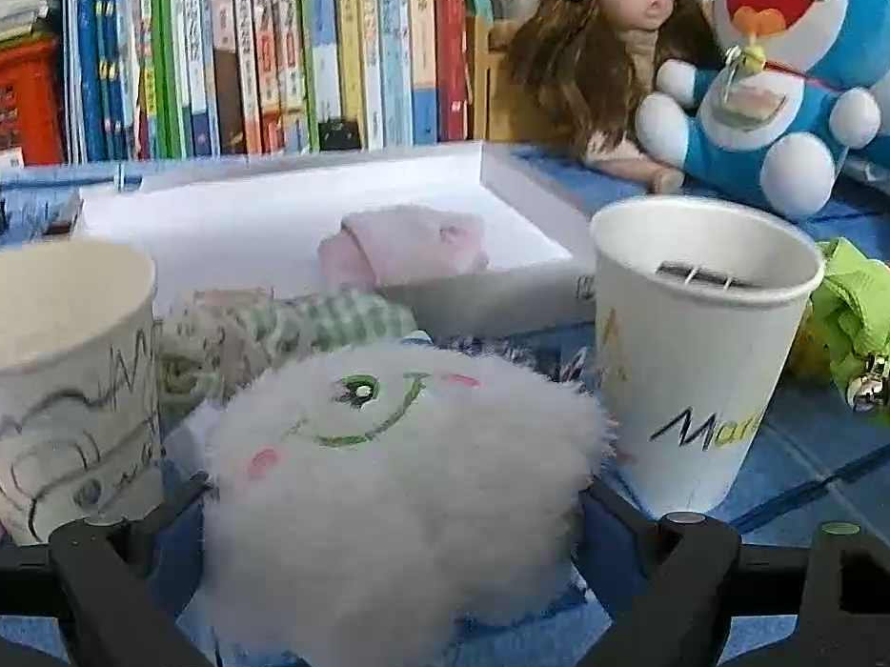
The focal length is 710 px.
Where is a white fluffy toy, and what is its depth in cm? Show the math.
Position in the image: (394, 455)
Edges: (210, 484), (569, 539)
Apparent size = √((569 - 210)² + (539 - 484)²) = 363 px
True size ≈ 6.8 cm
Depth = focal length × true size / apparent size = 710 × 6.8 / 363 = 13.3 cm
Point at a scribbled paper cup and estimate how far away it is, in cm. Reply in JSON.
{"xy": [42, 379], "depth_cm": 15.1}
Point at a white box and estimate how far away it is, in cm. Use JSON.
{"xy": [518, 189], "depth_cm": 45.4}
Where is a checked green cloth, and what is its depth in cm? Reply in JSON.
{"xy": [290, 322], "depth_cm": 23.9}
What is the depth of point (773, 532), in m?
0.204
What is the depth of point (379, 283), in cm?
31.7
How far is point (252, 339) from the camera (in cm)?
23.2
